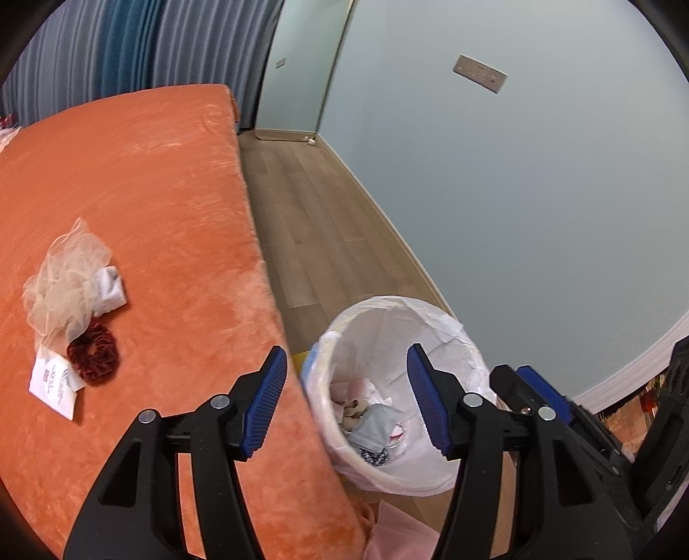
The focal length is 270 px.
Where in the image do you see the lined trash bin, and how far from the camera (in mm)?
(452,336), 362 mm

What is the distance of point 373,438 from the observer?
393mm

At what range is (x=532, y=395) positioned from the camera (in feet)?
0.360

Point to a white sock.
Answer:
(110, 290)

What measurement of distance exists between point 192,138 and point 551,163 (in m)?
1.041

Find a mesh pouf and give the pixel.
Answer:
(60,280)

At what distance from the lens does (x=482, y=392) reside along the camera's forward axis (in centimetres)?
30.7

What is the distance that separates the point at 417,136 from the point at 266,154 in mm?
992

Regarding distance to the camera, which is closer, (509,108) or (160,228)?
(160,228)

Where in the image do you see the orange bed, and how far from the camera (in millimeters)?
(164, 206), 364 millimeters

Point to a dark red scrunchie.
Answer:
(93, 353)

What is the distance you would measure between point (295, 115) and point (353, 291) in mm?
1519

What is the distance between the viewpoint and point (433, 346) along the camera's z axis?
1.267 feet

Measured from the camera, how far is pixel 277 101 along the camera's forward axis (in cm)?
156.6

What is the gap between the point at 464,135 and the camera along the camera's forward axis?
0.843 meters

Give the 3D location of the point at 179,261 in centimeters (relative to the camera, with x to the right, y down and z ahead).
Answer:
(-22.9, -2.6, 31.4)

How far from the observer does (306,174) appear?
4.960ft

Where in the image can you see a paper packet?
(54, 388)

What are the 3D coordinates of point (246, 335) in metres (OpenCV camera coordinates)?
(-0.115, 0.065, 0.290)

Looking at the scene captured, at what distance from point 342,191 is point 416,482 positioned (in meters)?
1.478

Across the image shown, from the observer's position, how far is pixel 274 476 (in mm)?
197

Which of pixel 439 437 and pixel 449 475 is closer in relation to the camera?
pixel 439 437

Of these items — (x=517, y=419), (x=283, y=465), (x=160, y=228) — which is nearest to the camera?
(x=517, y=419)
